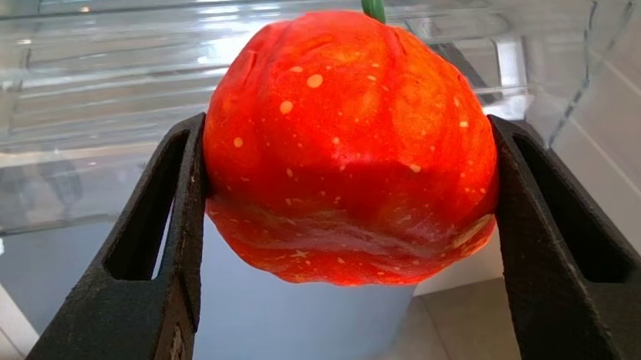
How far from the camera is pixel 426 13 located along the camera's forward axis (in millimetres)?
297

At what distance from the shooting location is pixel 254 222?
0.369ft

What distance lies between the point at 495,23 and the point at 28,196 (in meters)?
0.328

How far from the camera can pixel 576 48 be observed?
0.377m

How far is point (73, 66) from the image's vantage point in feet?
0.825

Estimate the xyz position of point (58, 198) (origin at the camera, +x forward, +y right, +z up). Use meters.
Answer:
(0.336, -0.179, -0.012)

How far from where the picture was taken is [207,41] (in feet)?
0.842

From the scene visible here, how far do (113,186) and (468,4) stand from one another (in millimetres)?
264

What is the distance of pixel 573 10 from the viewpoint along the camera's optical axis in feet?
1.131

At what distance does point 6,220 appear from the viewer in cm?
33.4

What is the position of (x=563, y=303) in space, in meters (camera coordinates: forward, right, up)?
(0.081, 0.038, -0.019)

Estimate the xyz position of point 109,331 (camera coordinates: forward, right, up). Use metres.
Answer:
(0.070, -0.030, -0.021)

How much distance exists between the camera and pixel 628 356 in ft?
0.224

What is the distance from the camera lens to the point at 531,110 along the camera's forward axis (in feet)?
1.453
